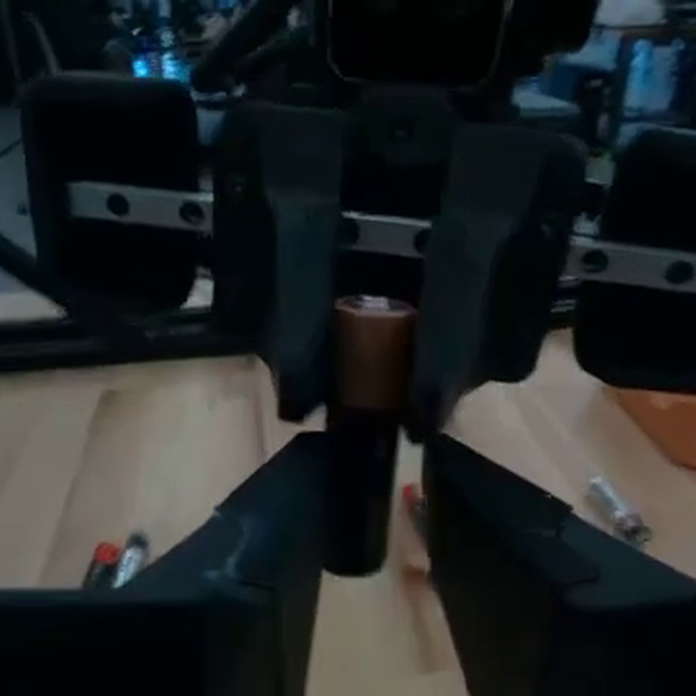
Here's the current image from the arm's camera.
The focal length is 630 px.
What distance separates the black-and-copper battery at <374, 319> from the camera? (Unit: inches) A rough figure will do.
Approx. 4in.
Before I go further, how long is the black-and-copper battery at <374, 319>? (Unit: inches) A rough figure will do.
Approx. 2in.
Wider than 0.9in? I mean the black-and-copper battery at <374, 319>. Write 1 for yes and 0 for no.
0
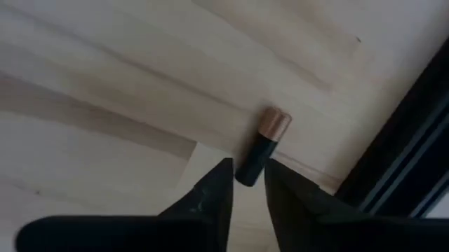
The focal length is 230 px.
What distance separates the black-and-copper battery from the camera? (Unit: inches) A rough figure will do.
Approx. 5in.
